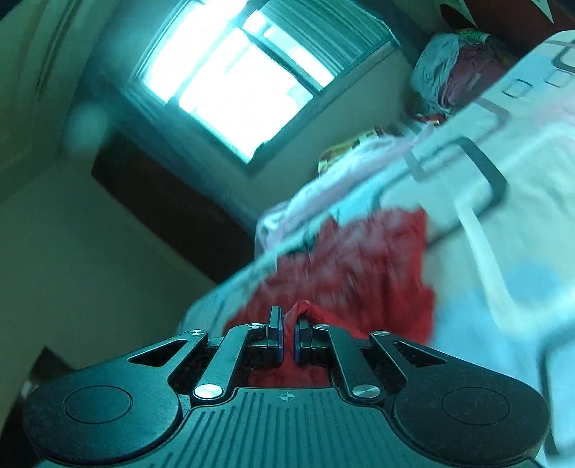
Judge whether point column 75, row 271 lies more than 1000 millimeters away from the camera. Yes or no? Yes
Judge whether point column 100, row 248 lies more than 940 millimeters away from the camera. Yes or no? Yes
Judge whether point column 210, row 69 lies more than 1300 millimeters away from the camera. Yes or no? Yes
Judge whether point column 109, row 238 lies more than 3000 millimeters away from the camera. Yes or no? No
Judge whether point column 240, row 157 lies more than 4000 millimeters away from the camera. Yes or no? No
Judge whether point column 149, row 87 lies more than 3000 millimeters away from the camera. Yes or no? No
